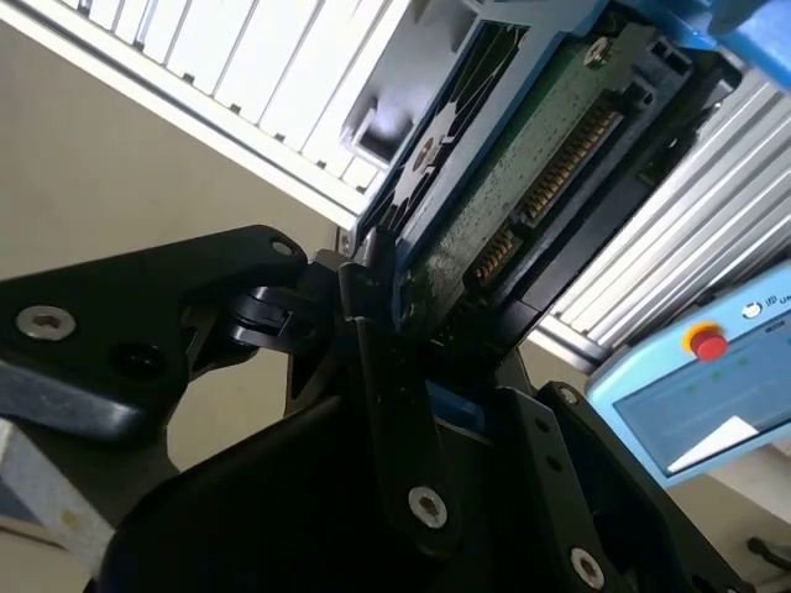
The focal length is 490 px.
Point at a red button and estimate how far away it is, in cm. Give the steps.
Position in the image: (710, 345)
Edges: (695, 353), (722, 336)
Span in the image = sqrt((722 - 695)^2 + (353 - 336)^2) = 32 px
Actual span ≈ 2.7 cm
Distance from the camera = focal length * actual span / span in the image = 490 * 2.7 / 32 = 41.3 cm
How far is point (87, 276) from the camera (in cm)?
7.7
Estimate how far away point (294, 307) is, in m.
0.110
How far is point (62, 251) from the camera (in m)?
1.385
